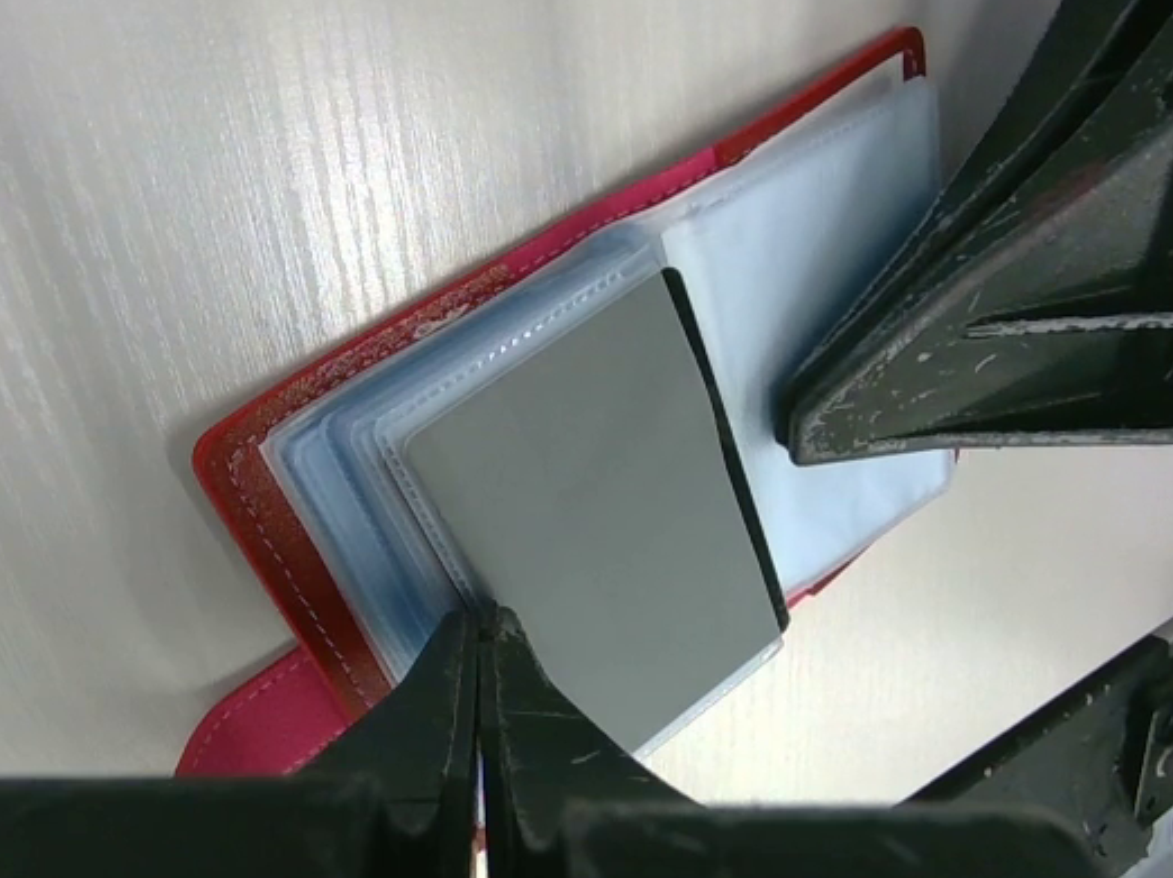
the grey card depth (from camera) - 15 cm
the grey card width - 5 cm
